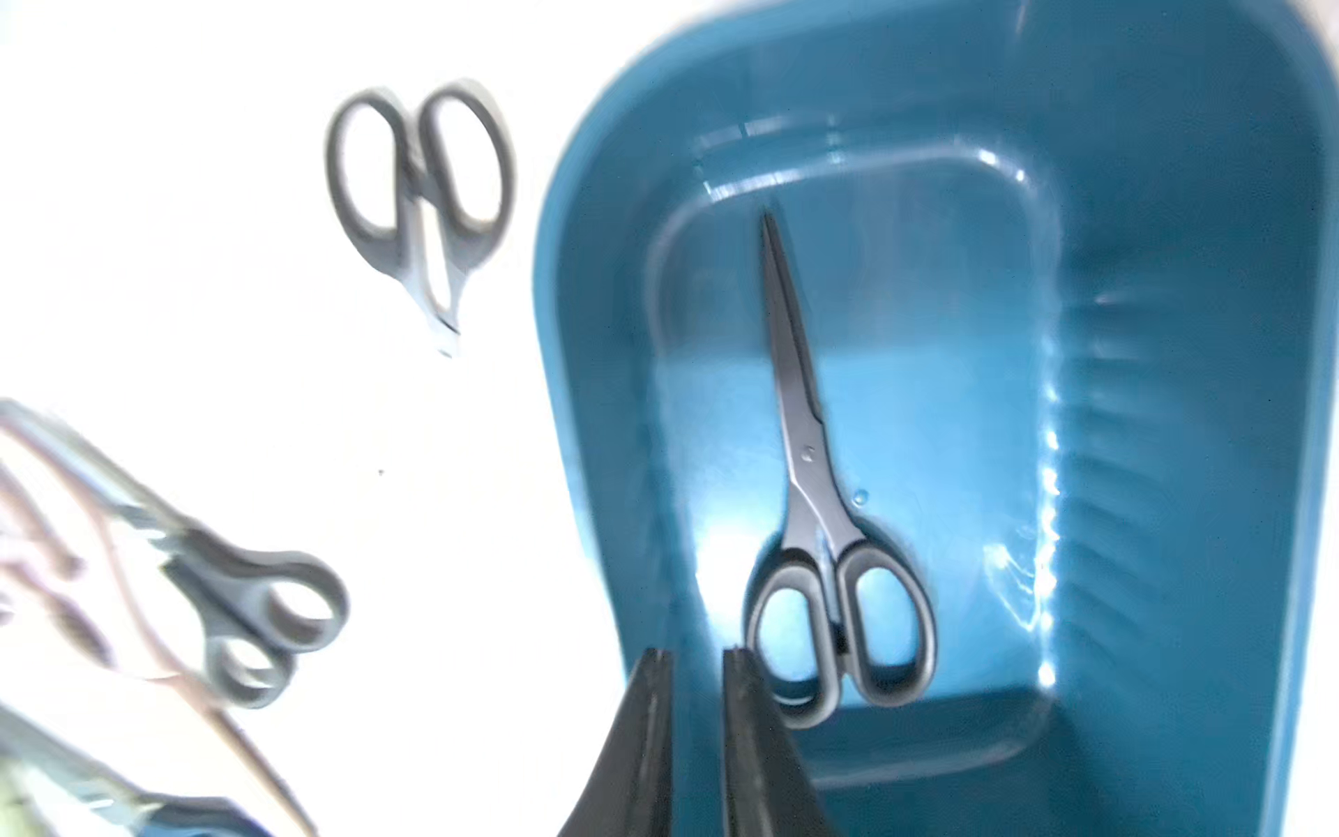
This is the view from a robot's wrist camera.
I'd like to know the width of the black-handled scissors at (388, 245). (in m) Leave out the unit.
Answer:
0.058
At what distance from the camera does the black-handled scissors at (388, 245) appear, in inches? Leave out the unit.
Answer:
6.3
